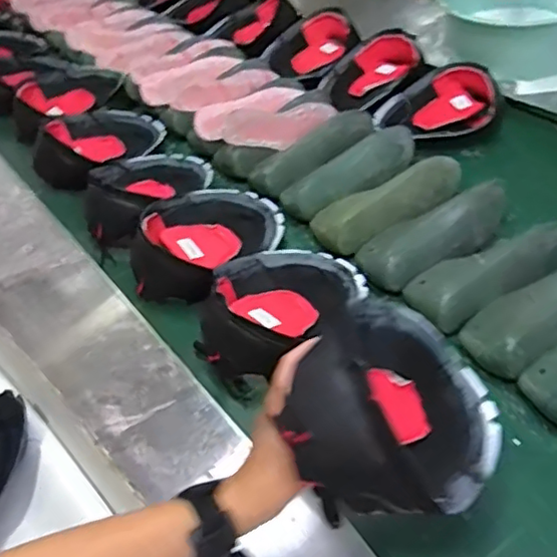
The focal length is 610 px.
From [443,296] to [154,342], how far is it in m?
0.366

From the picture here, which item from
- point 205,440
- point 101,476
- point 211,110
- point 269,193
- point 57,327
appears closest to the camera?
point 101,476

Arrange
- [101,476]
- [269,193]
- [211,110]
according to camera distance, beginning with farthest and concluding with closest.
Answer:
[211,110] → [269,193] → [101,476]

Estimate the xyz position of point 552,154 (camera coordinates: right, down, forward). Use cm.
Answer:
(45.4, -20.4, 101.7)

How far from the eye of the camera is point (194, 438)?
0.657 m

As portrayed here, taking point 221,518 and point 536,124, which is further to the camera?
point 536,124

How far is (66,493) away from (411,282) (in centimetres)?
49.3

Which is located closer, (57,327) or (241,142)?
(57,327)

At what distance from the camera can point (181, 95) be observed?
1.173 m

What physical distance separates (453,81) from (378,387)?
2.742ft

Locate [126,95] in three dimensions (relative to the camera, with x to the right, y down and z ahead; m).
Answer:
(-0.308, -0.370, 1.289)

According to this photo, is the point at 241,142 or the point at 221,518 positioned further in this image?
the point at 241,142

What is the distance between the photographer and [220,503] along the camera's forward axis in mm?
428

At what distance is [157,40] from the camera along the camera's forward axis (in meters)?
1.415

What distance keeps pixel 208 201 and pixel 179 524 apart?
0.623 meters

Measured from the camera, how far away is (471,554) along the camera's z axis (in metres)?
0.560

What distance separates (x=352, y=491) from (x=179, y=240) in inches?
20.90

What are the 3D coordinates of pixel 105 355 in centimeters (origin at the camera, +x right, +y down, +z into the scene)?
(-21.6, 9.8, 76.2)

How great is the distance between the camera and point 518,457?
2.056ft

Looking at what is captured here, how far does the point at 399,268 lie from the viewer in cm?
81.4

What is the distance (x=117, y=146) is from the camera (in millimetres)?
1178

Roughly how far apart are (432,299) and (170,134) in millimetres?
669

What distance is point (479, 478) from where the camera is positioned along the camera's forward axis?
471mm
